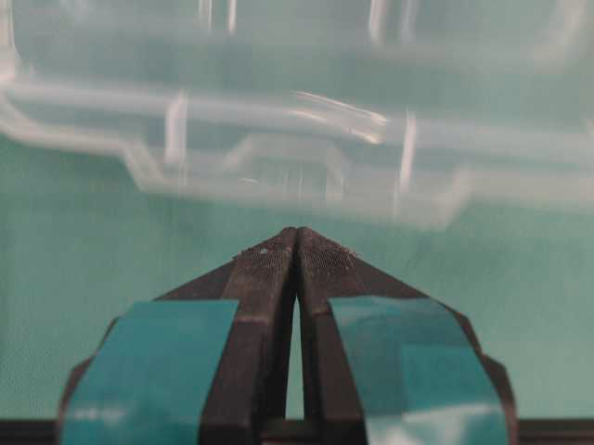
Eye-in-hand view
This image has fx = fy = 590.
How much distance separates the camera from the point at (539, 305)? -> 23 cm
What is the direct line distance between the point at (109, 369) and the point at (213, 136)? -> 13 cm
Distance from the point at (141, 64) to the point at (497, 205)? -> 13 cm
